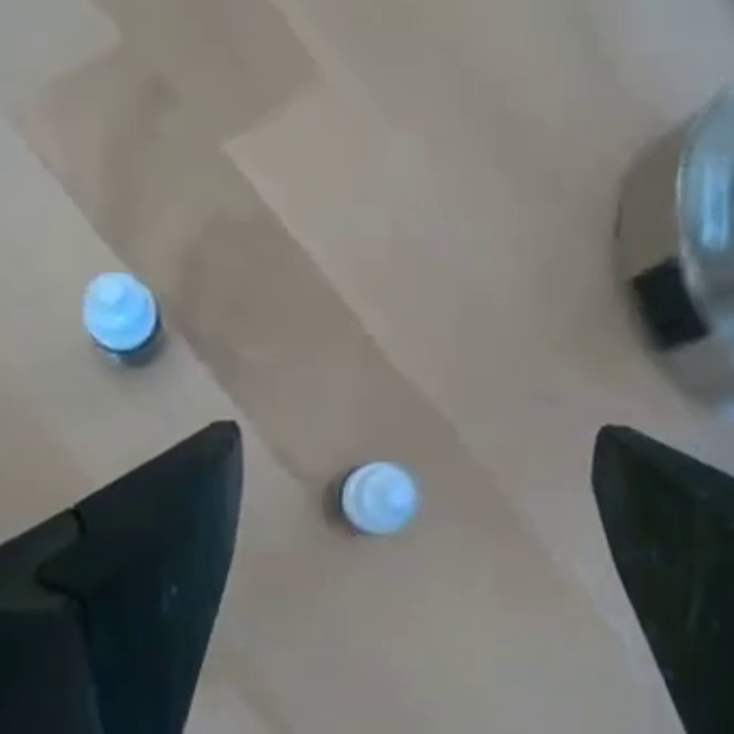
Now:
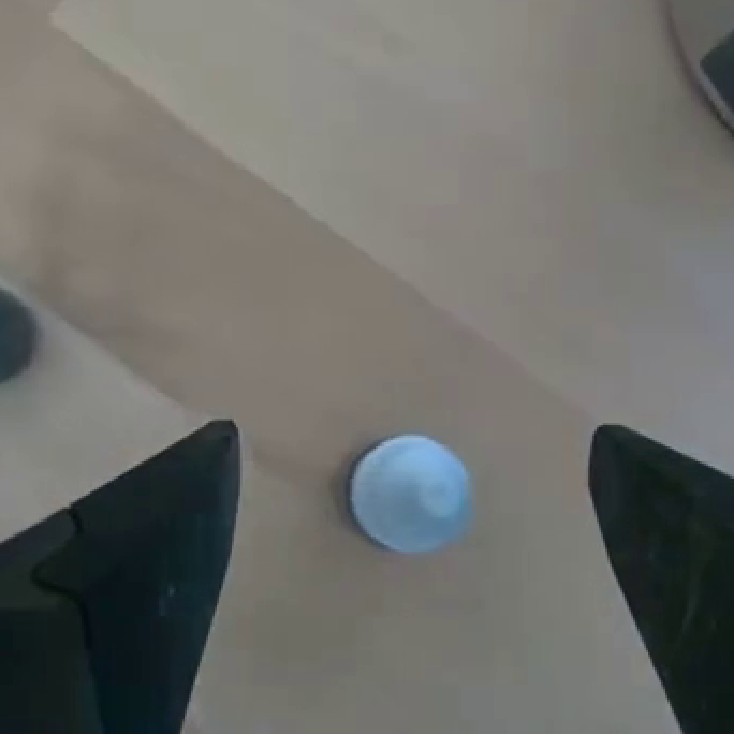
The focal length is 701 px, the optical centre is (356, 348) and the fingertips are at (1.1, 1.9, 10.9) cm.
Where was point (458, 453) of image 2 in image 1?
[411, 484]
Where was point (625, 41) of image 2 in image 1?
[582, 253]
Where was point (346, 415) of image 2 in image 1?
[343, 440]
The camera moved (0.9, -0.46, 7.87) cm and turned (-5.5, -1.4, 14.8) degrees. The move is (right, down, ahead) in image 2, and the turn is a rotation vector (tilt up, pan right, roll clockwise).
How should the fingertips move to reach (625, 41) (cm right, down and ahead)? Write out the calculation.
In image 1: (582, 253)
Lens distortion: small
Without the rotation = (582, 253) rotated by (5.5, 1.4, -14.8) degrees = (564, 124)
Disparity in y = 124 - 41 = 83 px
Pixels from centre = 124 - 348 = -224 px
Depth = (focal length × move down - pixels from centre × move ahead) / disparity = (701 × (-0.46) - (-224) × 7.87) / 83 = (-322.46 - (-1762.88)) / 83 = 1440.42 / 83 = 17.4 cm
Right of the camera = (x - centre x) × depth / focal length = (625 - 356) × 17.4 / 701 = 6.7 cm
Down from the camera = (y - centre y) × depth / focal length = (41 - 348) × 17.4 / 701 = -7.6 cm
From the fingertips = (right, down, depth) - fingertips = (6.7, -7.6, 17.4) - (1.1, 1.9, 10.9) = (5.6, -9.5, 6.5) cm
Between the fingers? no
